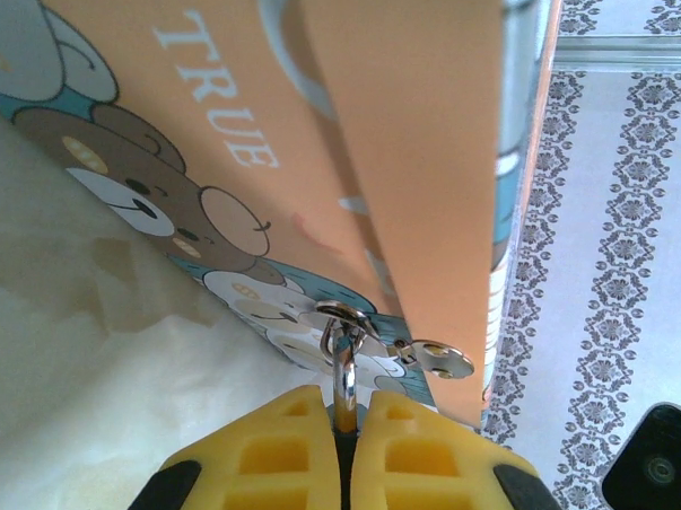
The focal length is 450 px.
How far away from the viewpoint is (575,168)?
68.4cm

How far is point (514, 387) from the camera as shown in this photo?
0.666 meters

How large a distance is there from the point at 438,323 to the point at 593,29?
2.533 ft

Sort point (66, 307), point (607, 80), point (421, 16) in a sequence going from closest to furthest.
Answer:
point (421, 16)
point (66, 307)
point (607, 80)

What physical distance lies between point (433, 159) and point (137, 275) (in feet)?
0.258

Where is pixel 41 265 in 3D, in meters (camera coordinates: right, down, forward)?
(-0.053, 0.002, 0.078)

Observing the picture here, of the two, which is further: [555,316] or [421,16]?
[555,316]

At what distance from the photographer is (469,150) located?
40 millimetres

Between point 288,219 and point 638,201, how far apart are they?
0.738m

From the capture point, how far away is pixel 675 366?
0.598 metres

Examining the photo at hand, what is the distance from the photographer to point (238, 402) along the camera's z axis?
5.72 inches

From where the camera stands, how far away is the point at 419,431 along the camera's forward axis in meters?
0.074

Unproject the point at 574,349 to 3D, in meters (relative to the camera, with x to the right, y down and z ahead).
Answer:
(0.342, 0.138, 0.646)

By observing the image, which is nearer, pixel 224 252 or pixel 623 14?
pixel 224 252

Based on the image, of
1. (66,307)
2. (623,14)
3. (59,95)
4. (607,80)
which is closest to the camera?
(59,95)

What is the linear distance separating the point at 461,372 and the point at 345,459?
0.035 meters

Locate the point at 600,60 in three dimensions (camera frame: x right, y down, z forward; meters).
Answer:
(0.404, -0.303, 0.681)

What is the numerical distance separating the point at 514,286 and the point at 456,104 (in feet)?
2.319

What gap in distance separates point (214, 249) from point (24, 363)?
0.127 ft

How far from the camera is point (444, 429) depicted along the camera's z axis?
0.242 ft

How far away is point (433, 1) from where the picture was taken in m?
0.030

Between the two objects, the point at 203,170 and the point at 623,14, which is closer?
the point at 203,170

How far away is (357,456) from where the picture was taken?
66mm
